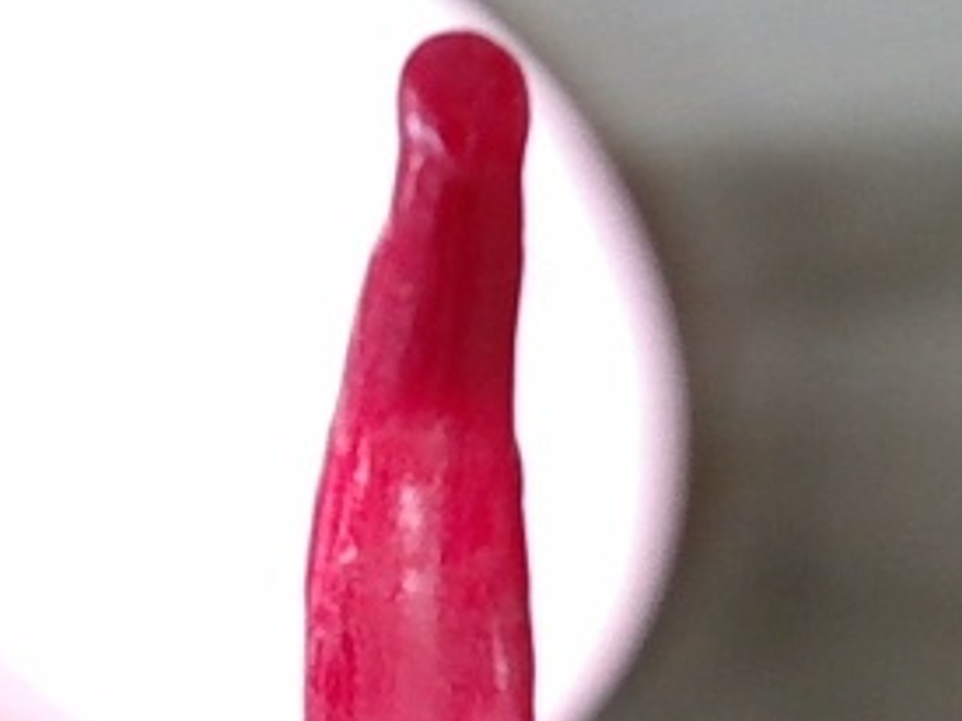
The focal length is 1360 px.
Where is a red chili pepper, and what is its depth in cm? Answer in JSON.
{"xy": [418, 642], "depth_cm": 13.7}
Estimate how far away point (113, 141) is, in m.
0.273
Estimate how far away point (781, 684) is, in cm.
28.7
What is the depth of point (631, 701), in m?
0.297
